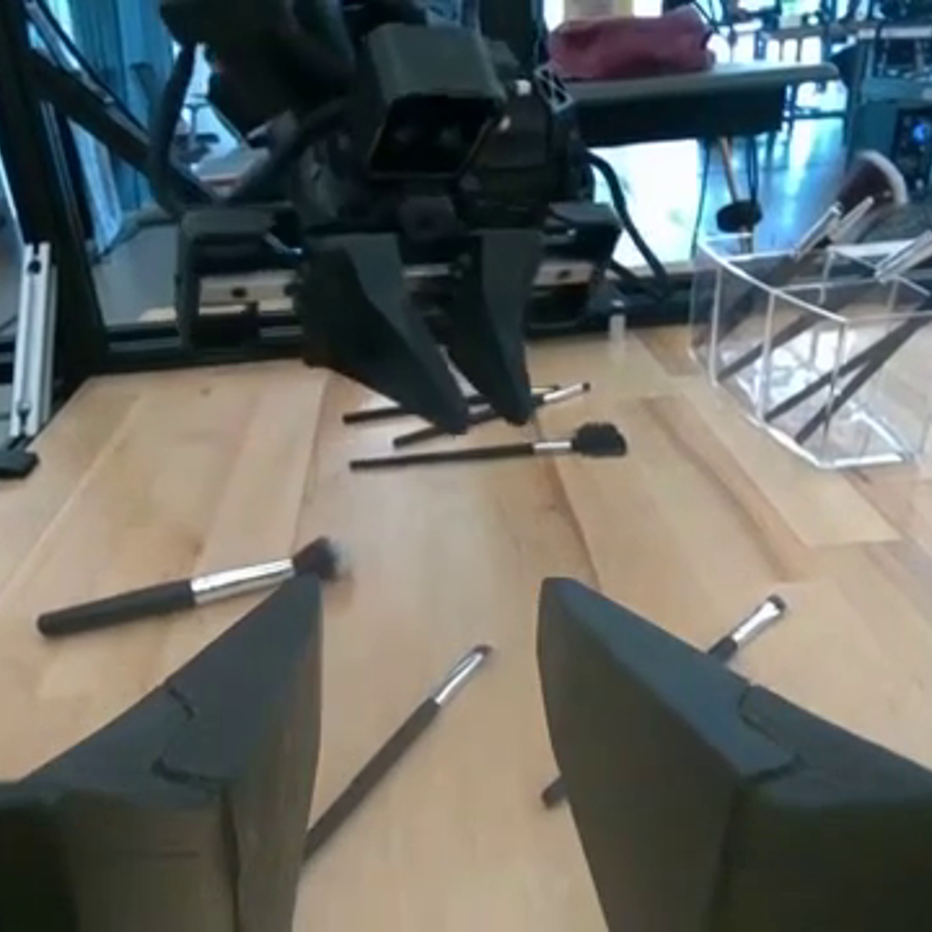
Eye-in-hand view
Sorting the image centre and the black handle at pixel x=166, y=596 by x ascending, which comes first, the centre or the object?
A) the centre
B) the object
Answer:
B) the object
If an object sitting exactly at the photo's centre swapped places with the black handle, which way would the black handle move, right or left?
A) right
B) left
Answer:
A) right
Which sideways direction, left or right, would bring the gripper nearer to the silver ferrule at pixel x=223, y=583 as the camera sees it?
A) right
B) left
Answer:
B) left
